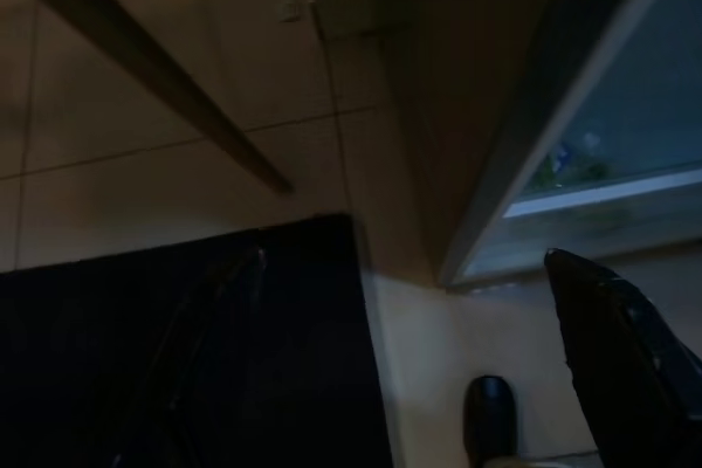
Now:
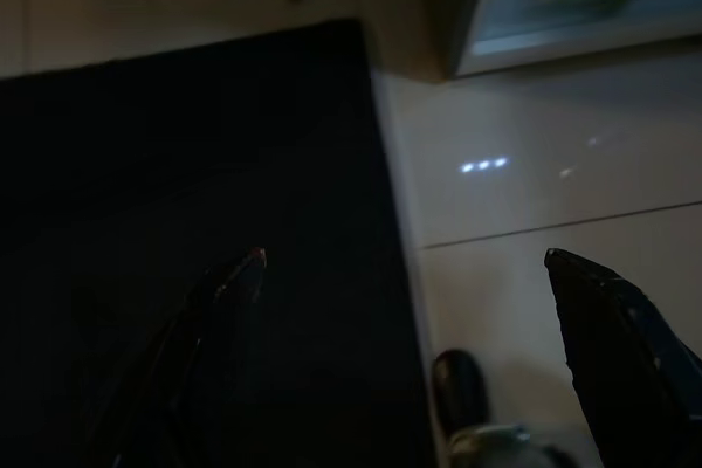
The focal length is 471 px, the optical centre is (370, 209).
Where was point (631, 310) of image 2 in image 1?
on the gripper
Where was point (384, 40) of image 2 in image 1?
[373, 238]
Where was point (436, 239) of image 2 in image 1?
out of view
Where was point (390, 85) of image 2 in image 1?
[379, 285]
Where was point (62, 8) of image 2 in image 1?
[56, 201]
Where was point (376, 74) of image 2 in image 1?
[366, 274]
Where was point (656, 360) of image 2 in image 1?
on the gripper
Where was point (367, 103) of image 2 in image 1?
[356, 311]
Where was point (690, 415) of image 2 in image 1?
on the gripper
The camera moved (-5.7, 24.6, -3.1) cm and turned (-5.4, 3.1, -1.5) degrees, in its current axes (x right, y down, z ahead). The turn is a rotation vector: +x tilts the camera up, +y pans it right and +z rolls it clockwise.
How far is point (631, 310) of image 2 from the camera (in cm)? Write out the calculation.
Same point in image 1: it moves with the camera, so can't triangulate
Estimated depth ≈ 7.9 cm
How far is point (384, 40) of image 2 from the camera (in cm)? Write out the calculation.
Same point in image 1: (373, 238)
Lens distortion: small
Corrected for the turn = (373, 238) rotated by (5.4, -3.1, 1.5) degrees = (347, 193)
Parallax in y = 193 - 40 = 153 px
Pixels from centre = 193 - 209 = -16 px
Depth = (focal length * move down - pixels from centre * move ahead) / parallax = (471 * 24.6 - (-16) * (-3.1)) / 153 = (11586.6 - 49.6) / 153 = 11537 / 153 = 75.4 cm
